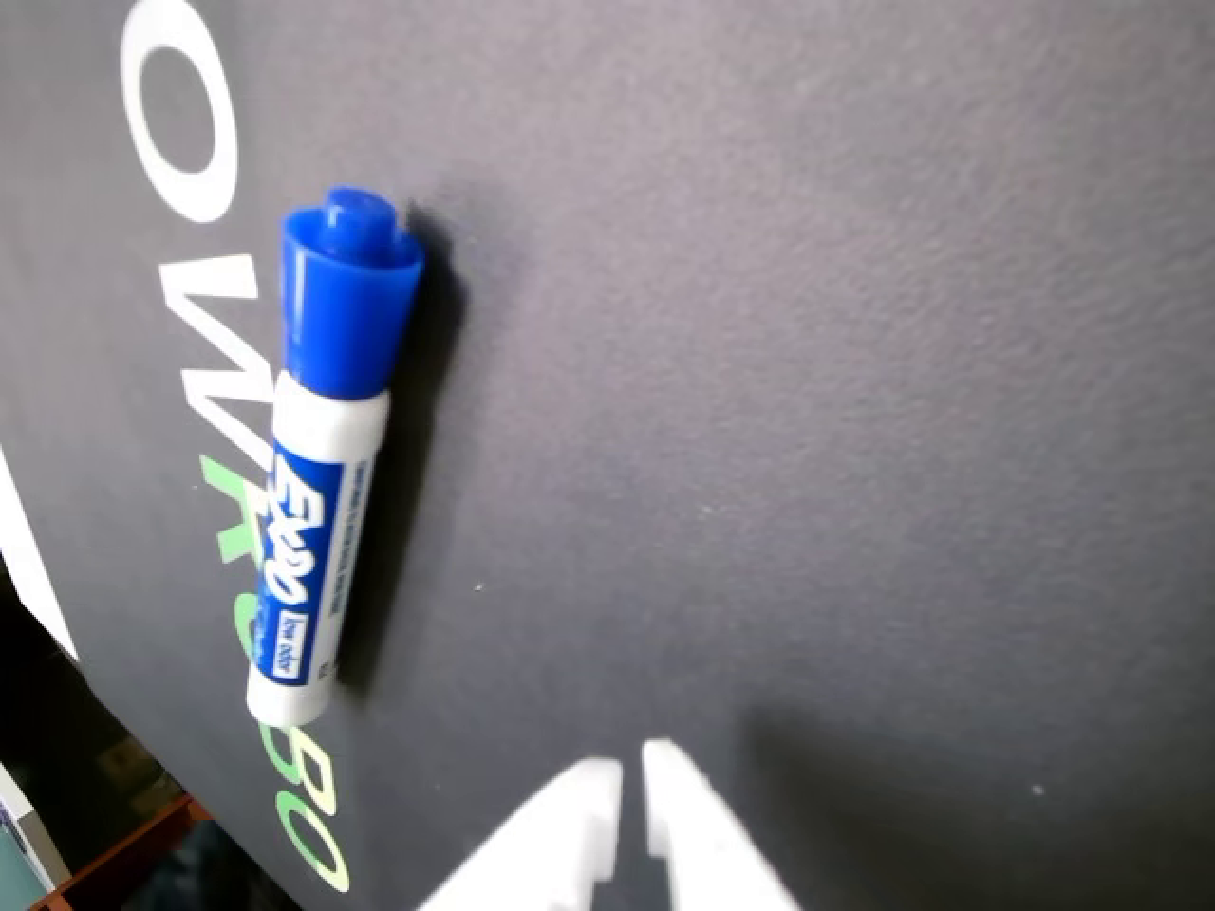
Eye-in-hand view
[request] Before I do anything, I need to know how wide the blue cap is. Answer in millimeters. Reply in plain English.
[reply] Measured across, the blue cap comes to 17mm.
